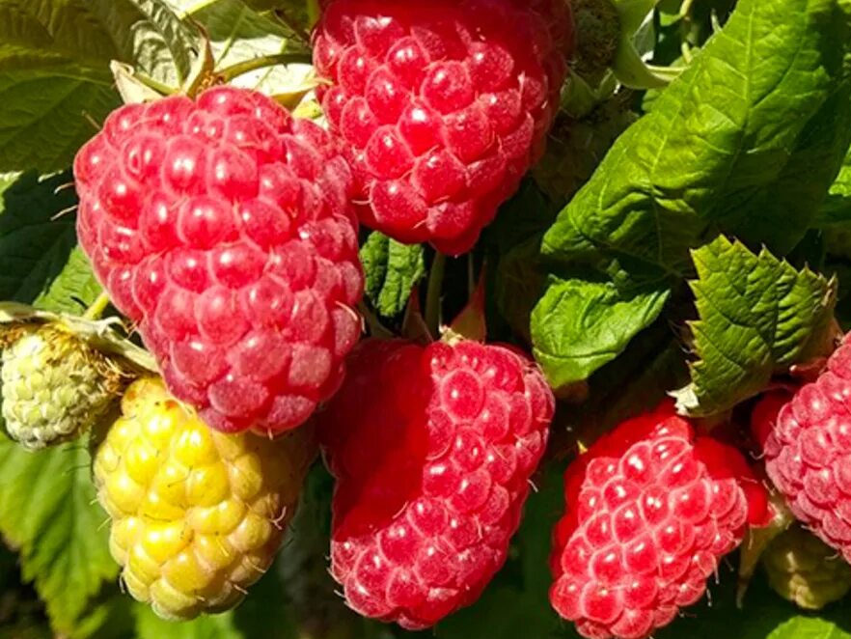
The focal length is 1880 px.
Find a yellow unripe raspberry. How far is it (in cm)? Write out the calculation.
Location: (194, 501)
Opposite edges: (143, 379), (234, 604)
Size in pixels = √((234 - 143)² + (604 - 379)²) = 243 px
Actual size ≈ 2.0 cm
Distance = focal length · actual size / size in pixels = 1880 · 2.0 / 243 = 15.5 cm
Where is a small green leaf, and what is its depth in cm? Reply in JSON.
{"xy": [706, 161], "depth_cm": 14.7}
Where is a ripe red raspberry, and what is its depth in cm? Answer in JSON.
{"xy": [441, 63], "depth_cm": 14.5}
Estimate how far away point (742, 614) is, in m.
0.199
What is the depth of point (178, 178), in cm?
13.6
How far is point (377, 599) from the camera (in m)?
0.156
